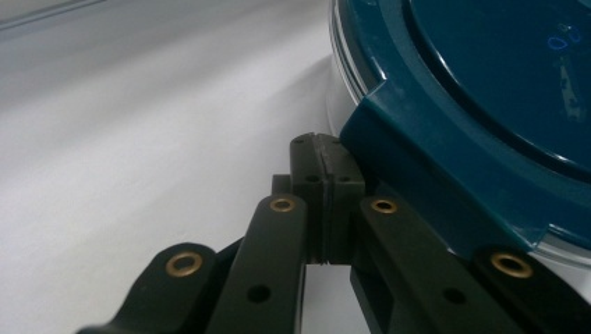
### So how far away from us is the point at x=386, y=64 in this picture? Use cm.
Looks like 8.5 cm.

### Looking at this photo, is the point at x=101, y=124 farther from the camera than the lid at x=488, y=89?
Yes

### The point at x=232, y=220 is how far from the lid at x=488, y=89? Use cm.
Roughly 9.9 cm.

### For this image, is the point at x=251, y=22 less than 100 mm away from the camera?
No

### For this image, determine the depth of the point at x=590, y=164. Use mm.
Close to 78 mm.

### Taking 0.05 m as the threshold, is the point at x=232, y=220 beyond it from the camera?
Yes

